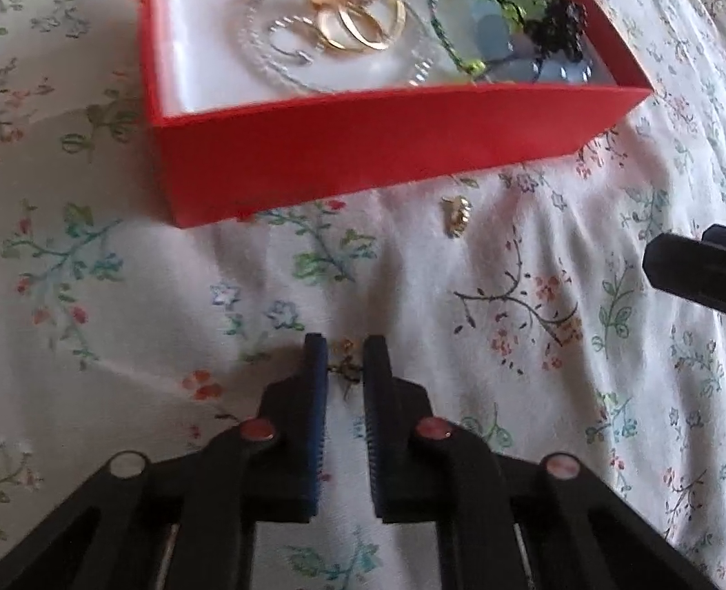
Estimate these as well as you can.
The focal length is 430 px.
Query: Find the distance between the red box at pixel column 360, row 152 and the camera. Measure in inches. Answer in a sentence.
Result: From where the picture was taken, the red box at pixel column 360, row 152 is about 4.4in away.
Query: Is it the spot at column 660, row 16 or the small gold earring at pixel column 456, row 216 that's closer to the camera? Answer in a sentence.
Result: Of the spot at column 660, row 16 and the small gold earring at pixel column 456, row 216, the shallower in depth is the small gold earring at pixel column 456, row 216.
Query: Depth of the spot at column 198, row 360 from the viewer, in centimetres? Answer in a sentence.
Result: From the viewpoint of this photo, the spot at column 198, row 360 is 11.6cm away.
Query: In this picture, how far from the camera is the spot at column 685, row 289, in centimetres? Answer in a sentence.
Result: The range from the camera to the spot at column 685, row 289 is 10.7cm.
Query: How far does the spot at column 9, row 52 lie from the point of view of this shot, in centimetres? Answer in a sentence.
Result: Relative to the camera, the spot at column 9, row 52 sits at a depth of 10.8cm.
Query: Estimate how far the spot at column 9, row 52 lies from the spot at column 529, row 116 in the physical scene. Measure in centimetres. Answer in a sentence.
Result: The estimated distance from the spot at column 9, row 52 to the spot at column 529, row 116 is 20.6cm.
